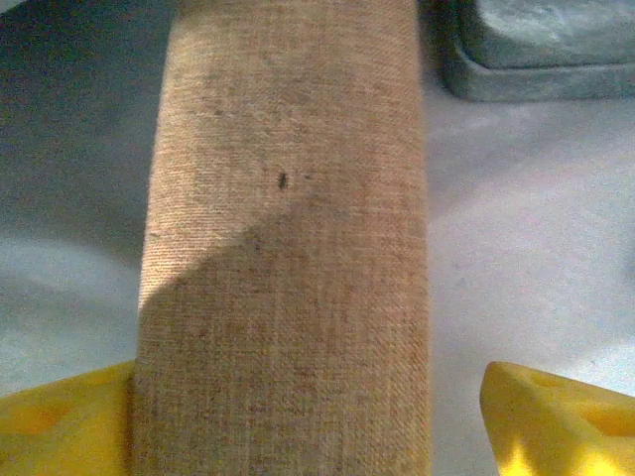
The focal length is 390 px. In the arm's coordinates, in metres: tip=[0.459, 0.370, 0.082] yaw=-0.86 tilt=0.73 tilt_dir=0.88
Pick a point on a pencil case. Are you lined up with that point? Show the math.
Pencil case: at (283, 248)
Going straight down, the gripper lands at: (323, 380)
Offset right in the image ≈ -0.004 m
Offset up in the image ≈ 0.027 m
Image right, in the arm's axes = (cos(yaw), sin(yaw)) = (cos(-0.86), sin(-0.86)) = (0.652, -0.758)
Image up, in the arm's axes = (-sin(yaw), cos(yaw)) = (0.758, 0.652)
Move = offset right × image right + offset up × image up = -0.004 × (0.652, -0.758) + 0.027 × (0.758, 0.652) = (0.018, 0.021) m
New position = tip + move = (0.459, 0.370) + (0.018, 0.021) = (0.477, 0.391) m
Length of the move = √(0.018² + 0.021²) = 0.028 m
Lined up (within 0.02 m)? 0.028 ≥ 0.02, so no
